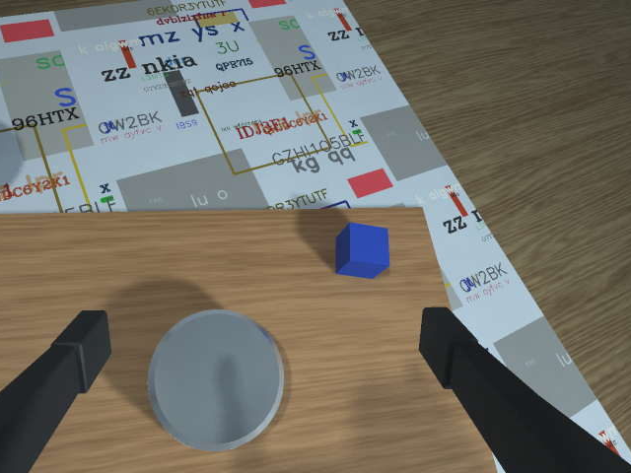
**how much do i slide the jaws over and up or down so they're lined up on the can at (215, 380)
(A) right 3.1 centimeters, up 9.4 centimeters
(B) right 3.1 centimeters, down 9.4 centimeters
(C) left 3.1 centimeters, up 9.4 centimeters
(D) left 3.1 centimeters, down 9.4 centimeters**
D

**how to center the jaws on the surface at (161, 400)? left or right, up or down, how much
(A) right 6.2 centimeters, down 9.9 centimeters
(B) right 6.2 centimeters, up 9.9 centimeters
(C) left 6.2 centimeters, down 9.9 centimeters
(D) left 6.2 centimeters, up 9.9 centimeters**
C

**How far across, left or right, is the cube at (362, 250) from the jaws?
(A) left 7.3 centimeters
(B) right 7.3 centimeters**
B

